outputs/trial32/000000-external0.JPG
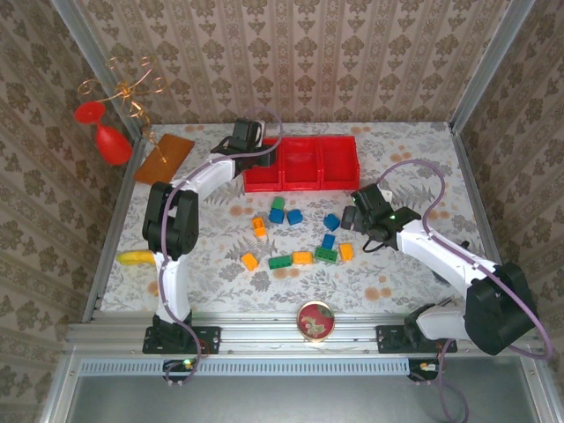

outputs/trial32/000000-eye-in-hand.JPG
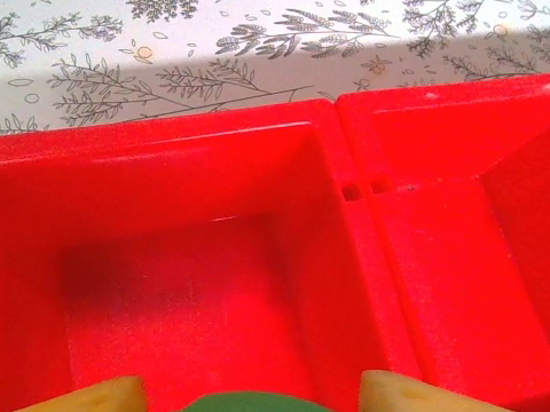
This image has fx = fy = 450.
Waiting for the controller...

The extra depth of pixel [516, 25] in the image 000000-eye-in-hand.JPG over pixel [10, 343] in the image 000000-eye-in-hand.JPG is 19.2 cm.
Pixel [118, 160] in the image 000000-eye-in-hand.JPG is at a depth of 13.5 cm.
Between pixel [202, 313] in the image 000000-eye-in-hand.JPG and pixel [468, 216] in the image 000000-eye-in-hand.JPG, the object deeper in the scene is pixel [468, 216] in the image 000000-eye-in-hand.JPG.
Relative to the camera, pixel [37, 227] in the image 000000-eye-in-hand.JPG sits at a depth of 15.6 cm.
